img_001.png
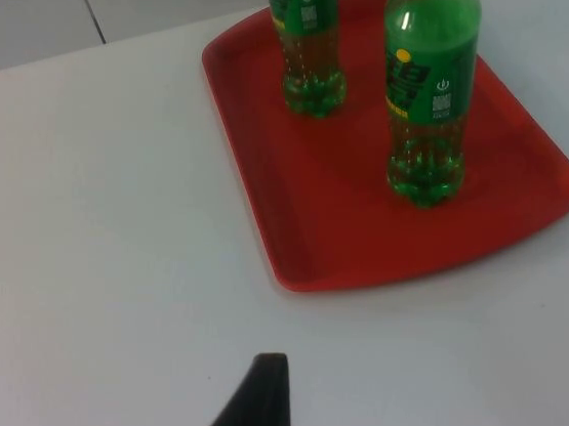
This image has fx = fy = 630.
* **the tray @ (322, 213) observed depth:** 0.52 m.
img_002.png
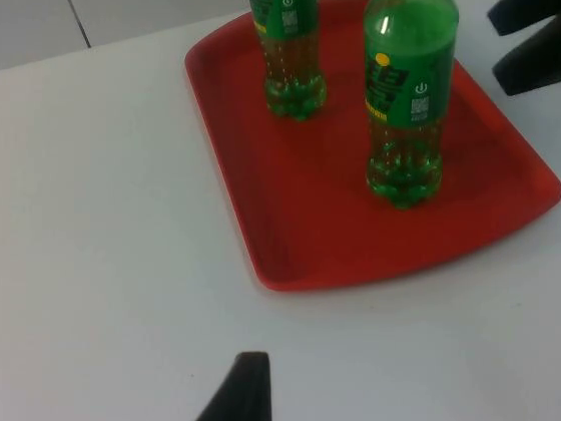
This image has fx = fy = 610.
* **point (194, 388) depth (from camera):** 0.43 m.
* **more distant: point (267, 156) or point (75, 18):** Point (75, 18).
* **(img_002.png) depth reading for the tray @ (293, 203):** 0.53 m.
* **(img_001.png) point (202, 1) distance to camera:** 0.72 m.
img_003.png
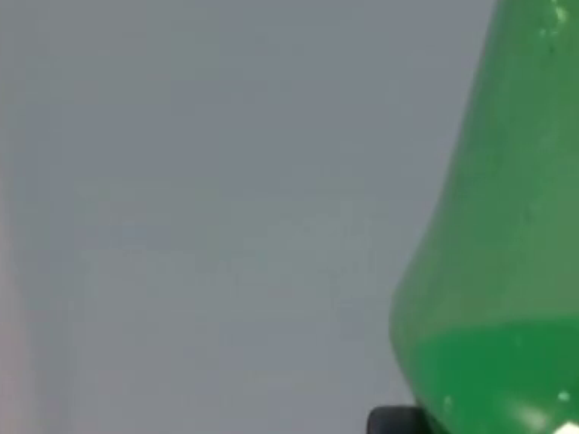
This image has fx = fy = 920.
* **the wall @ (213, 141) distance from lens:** 0.36 m.
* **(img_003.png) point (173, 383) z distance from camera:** 0.44 m.
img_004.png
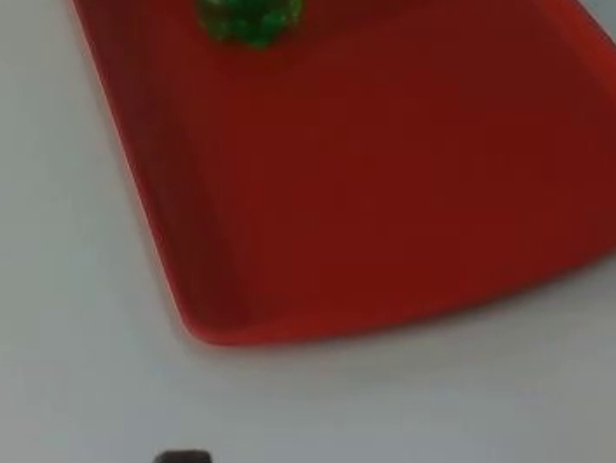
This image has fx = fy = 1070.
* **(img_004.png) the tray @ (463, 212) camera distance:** 0.51 m.
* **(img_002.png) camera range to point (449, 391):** 0.41 m.
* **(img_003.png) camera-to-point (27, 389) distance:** 0.43 m.
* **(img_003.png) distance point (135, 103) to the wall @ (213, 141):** 0.03 m.
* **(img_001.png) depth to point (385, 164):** 0.55 m.
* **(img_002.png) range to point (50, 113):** 0.65 m.
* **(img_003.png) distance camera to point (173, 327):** 0.42 m.
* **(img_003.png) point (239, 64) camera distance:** 0.34 m.
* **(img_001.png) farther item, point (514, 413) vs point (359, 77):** Point (359, 77).
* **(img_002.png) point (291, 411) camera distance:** 0.41 m.
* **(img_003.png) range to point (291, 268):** 0.39 m.
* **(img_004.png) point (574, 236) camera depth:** 0.50 m.
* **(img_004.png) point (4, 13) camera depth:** 0.63 m.
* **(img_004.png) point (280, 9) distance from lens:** 0.59 m.
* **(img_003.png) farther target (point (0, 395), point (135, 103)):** Point (0, 395).
